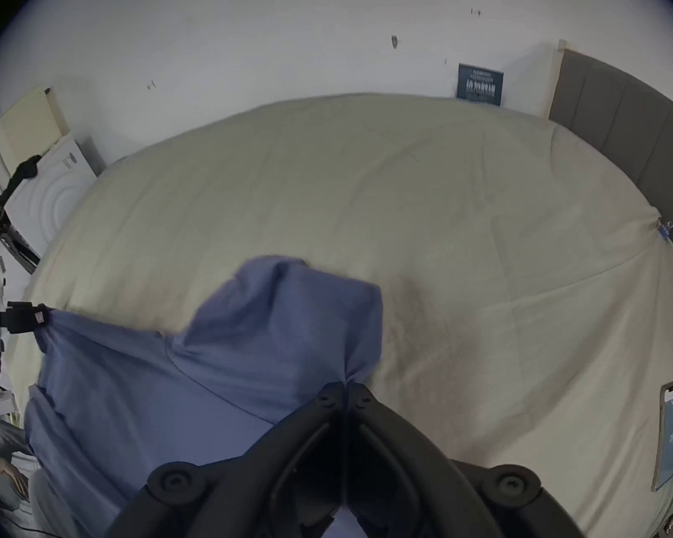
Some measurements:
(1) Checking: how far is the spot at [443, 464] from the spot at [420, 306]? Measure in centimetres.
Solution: about 15.3 centimetres
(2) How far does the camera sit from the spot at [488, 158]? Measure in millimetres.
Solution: about 312 millimetres
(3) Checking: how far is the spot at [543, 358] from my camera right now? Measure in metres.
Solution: about 0.143 metres
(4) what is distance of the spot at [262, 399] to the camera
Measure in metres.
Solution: about 0.155 metres
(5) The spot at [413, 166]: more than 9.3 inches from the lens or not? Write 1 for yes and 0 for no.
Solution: 1
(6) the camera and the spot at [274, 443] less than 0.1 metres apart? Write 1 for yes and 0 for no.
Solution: 1
